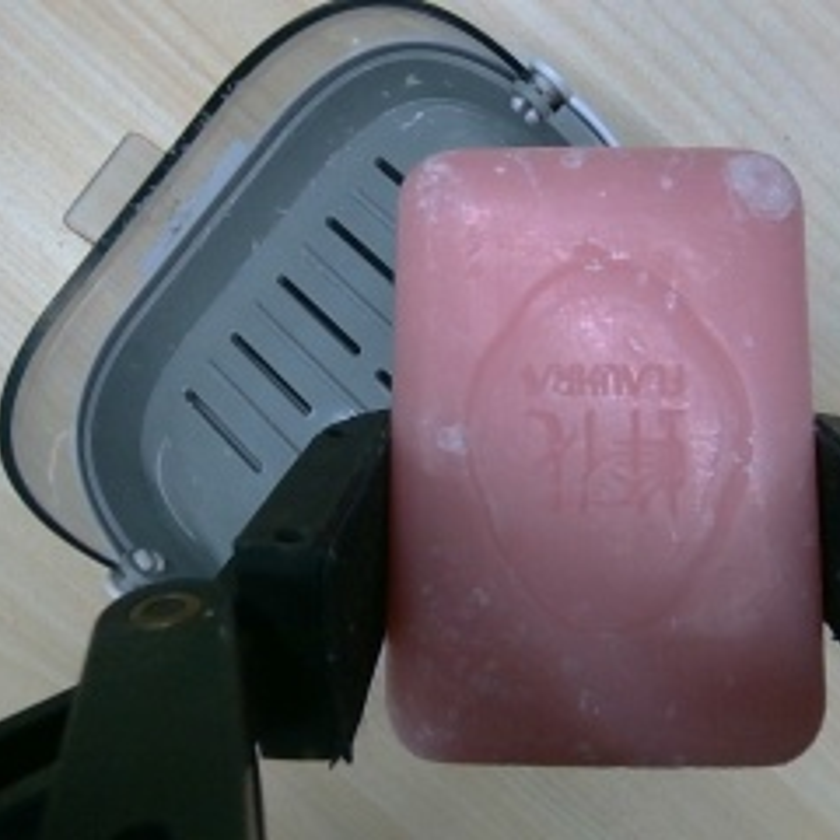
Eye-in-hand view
Input: Ignore everything else; how wide is the pink soap bar (millimeters)? Reply in plain English.
Output: Just about 49 millimetres.
Input: What is the depth value of the soap dish (millimeters)? Reply in plain English.
Output: It's about 167 millimetres away.
Input: How long is the pink soap bar, as best you can tell (millimeters)? Reply in plain English.
Output: I make the pink soap bar about 71 millimetres.
Input: Estimate how far from the lens the pink soap bar is. [millimeters] Reply in plain English.
Output: That's 87 millimetres.
